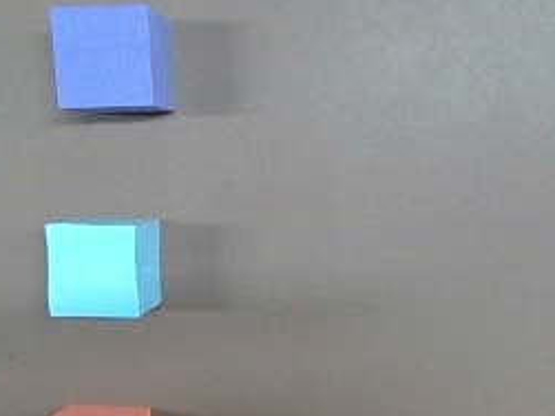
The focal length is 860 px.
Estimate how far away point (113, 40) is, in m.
0.518
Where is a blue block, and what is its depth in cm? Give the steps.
Position in the image: (113, 60)
Edges: (54, 58), (173, 58)
Size in the image = 173 - 54 = 119 px
True size: about 7.4 cm
Distance = focal length * true size / size in the image = 860 * 7.4 / 119 = 53.5 cm
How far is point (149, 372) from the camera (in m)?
0.622
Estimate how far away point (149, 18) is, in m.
0.520
